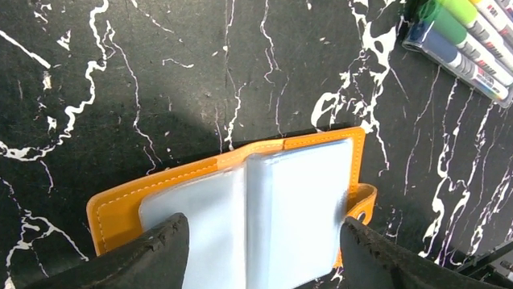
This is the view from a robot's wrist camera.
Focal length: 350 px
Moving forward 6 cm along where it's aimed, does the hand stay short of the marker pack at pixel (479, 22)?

Yep.

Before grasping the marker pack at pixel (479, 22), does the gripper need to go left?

Nope.

